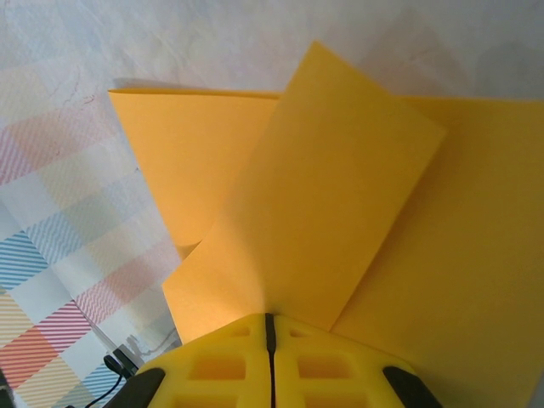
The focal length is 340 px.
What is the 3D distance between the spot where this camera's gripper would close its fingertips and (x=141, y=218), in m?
0.065

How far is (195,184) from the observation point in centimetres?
8.0

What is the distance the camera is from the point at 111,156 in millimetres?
110

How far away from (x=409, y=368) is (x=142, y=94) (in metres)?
0.079

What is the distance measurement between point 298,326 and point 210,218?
0.110ft

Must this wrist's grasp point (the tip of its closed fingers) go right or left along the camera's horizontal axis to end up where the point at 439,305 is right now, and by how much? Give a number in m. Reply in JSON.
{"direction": "right", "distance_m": 0.024}

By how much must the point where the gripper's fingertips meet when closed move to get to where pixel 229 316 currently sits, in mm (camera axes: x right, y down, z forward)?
(-12, -4, 1)

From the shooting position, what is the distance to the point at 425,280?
50 mm

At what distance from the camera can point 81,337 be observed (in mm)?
682

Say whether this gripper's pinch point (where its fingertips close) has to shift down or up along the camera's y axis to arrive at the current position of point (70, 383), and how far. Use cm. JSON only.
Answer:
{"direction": "down", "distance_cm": 33.1}

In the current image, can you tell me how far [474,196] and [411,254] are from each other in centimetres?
1.3

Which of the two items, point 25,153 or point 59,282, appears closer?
point 25,153

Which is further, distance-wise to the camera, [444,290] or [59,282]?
[59,282]

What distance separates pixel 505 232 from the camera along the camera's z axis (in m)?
0.039

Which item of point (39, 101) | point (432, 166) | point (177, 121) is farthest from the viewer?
point (39, 101)

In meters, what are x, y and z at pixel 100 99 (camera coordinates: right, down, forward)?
(-0.047, -0.030, 0.093)

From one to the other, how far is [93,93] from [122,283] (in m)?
0.155

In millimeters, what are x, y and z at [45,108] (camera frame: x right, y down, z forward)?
(-89, -39, 132)

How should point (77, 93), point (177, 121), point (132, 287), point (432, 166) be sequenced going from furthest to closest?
point (132, 287) > point (77, 93) > point (177, 121) > point (432, 166)

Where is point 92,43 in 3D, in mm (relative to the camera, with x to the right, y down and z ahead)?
(-42, -39, 80)

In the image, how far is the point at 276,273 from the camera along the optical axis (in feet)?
0.230

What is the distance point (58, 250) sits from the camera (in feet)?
1.201

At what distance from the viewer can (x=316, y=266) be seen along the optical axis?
0.062 m

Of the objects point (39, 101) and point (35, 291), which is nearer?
point (39, 101)

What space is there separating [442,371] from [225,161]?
0.179 feet

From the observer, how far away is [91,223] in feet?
0.608

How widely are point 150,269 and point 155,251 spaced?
0.082 ft
